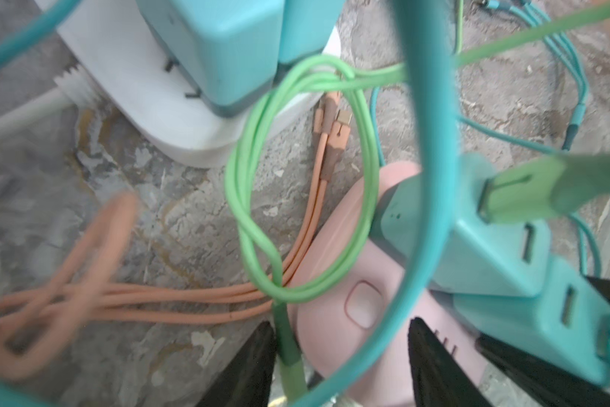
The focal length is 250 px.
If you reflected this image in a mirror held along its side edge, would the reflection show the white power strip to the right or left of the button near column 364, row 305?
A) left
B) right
B)
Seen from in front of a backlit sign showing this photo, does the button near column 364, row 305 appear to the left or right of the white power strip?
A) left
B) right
B)
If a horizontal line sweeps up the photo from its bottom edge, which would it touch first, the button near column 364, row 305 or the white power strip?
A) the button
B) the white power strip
A)
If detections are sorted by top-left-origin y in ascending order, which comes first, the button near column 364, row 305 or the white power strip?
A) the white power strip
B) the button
A)
